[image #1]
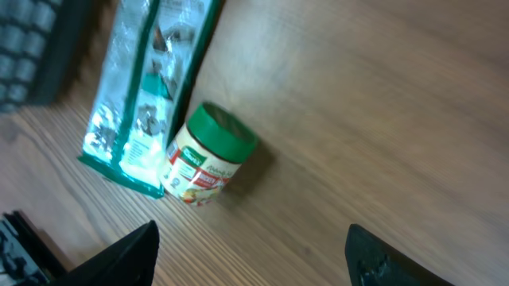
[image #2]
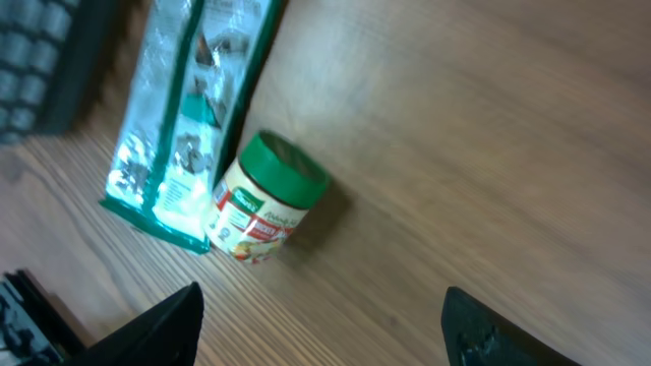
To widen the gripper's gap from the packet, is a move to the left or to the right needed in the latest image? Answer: Right
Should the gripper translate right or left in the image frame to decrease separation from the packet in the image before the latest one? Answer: Left
